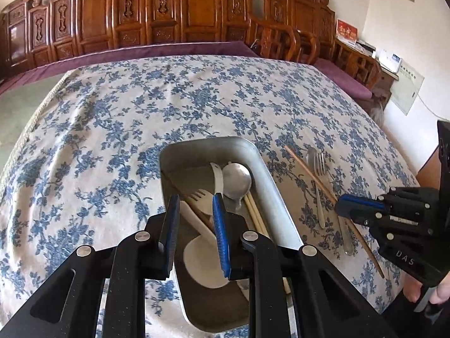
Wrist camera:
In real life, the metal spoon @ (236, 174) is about 0.059 m long.
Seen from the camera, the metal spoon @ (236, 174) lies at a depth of 0.247 m.
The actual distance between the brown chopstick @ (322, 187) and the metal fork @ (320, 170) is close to 0.039 m.
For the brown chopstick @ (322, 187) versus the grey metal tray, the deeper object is the brown chopstick.
